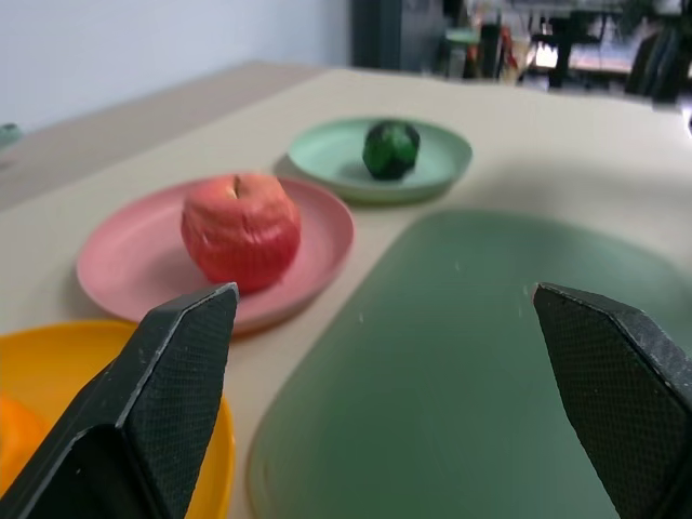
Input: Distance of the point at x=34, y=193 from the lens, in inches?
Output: 16.3 inches
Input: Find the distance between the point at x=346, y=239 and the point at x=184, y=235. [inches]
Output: 4.4 inches
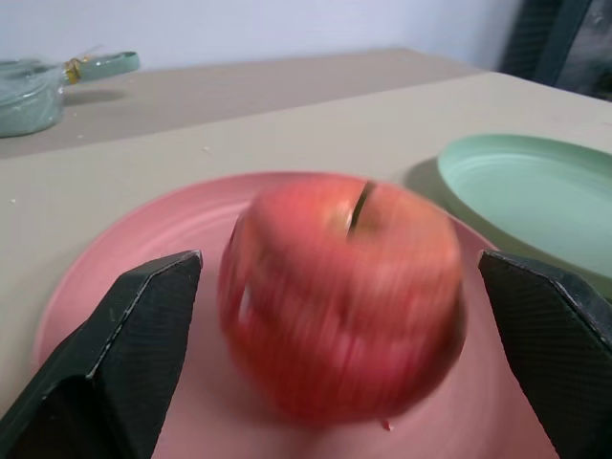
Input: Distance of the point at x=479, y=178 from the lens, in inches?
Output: 11.1 inches
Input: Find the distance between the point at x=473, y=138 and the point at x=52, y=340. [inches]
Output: 12.1 inches
